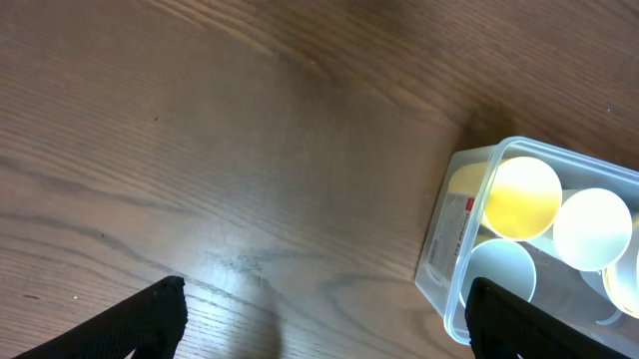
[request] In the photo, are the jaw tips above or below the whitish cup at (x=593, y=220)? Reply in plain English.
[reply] In the photo, the jaw tips are below the whitish cup at (x=593, y=220).
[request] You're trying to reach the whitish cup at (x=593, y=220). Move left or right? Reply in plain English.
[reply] From what I can see, right.
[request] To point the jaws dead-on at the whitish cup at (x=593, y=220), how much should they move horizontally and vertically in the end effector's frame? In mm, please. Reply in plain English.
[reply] It's 251 mm to the right and 92 mm down in the gripper's frame.
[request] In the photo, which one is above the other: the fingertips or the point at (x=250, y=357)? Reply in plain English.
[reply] The fingertips appear above the point at (x=250, y=357) in the photo.
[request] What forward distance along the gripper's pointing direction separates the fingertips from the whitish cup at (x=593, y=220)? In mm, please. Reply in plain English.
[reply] Still 180 mm.
